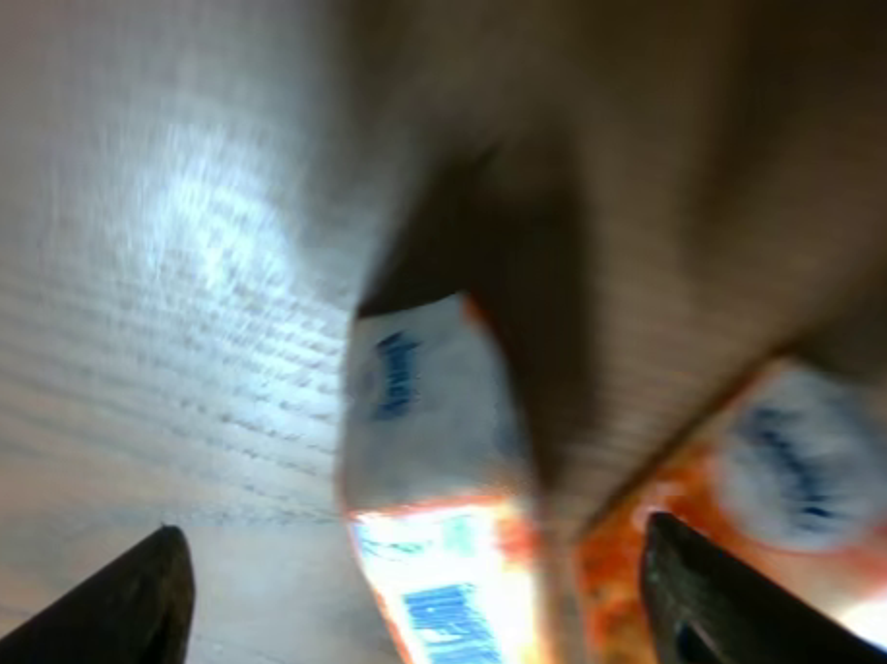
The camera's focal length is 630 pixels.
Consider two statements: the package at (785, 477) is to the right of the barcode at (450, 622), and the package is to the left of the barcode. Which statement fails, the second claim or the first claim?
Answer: The second claim.
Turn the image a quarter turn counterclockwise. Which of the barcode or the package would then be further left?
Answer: The package.
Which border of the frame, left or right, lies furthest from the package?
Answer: Left.
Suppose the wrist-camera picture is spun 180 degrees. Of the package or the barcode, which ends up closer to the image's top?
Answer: The barcode.
